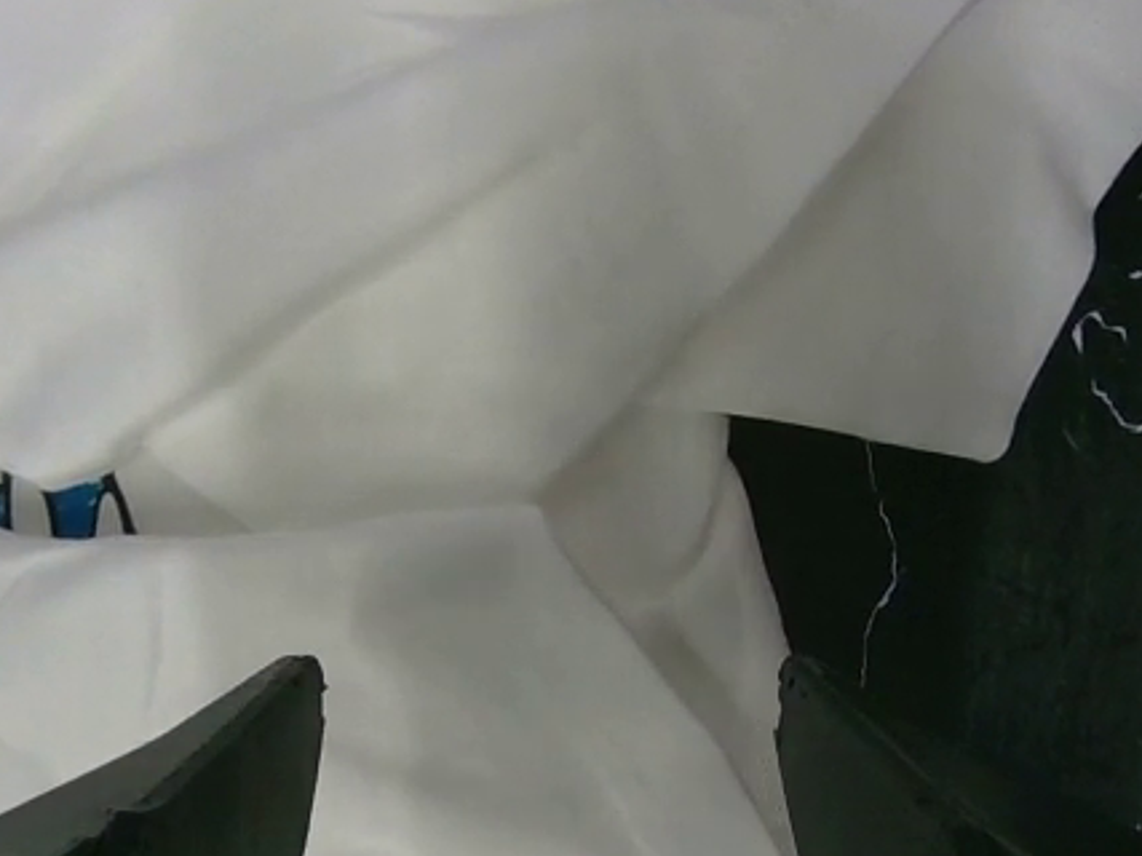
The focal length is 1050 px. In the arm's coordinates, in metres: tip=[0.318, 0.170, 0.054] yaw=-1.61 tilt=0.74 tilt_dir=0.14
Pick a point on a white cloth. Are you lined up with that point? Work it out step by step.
White cloth: pixel (386, 228)
Spot straight below the gripper: (563, 650)
Offset right in the picture ≈ -0.031 m
Offset up in the picture ≈ 0.069 m
Picture right, in the arm's axes = (cos(yaw), sin(yaw)) = (cos(-1.61), sin(-1.61)) = (-0.039, -0.999)
Picture up, in the arm's axes = (-sin(yaw), cos(yaw)) = (0.999, -0.039)
Move = offset right * picture right + offset up * picture up = -0.031 * (-0.039, -0.999) + 0.069 * (0.999, -0.039) = (0.070, 0.028) m
Goal = tip + move = (0.318, 0.170) + (0.070, 0.028) = (0.388, 0.198) m
Length of the move = sqrt(0.070^2 + 0.028^2) = 0.075 m
Lined up (within 0.02 m)? 0.075 >= 0.02, so no
